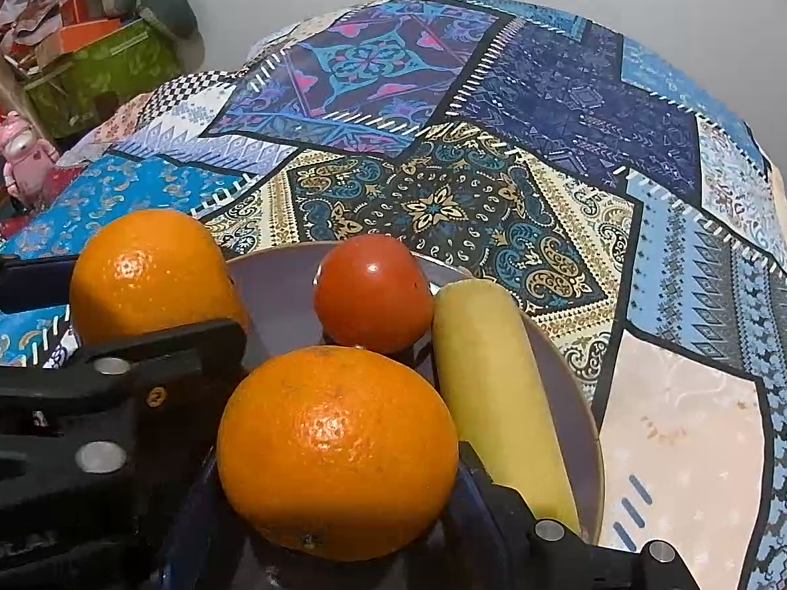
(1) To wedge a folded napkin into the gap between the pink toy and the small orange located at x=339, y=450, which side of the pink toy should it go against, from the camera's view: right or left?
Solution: right
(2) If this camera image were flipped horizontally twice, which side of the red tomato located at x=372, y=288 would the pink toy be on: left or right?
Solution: left
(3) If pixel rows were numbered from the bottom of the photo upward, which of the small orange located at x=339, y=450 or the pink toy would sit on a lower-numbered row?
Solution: the small orange
